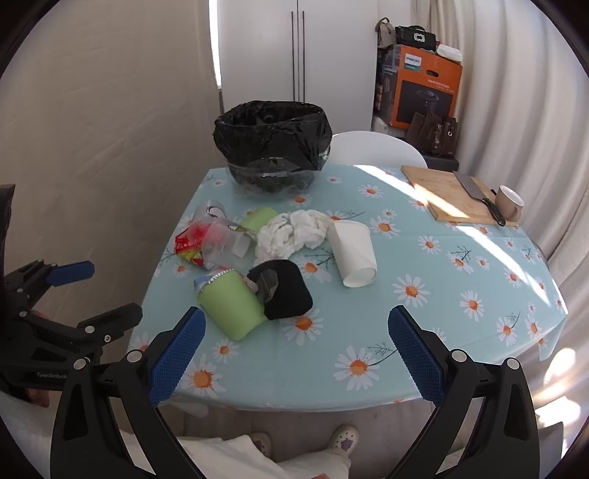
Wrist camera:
**What's the real length of the white paper cup seen at x=348, y=237, longest dimension, in centimetres? Leave out the unit.**
10.6

**How much distance lies between the cleaver seen at x=467, y=182 and the white paper cup seen at x=348, y=237, point to point, in centimetres? Leave out the unit.**
57.2

**How far away does the orange box seen at x=418, y=80 sit from the point where this was shot, in centimetres? Leave out the unit.**
85.7

**For this image, determine the depth of the cleaver seen at x=467, y=182. Give it in centimetres. Leave out the unit.**
56.0

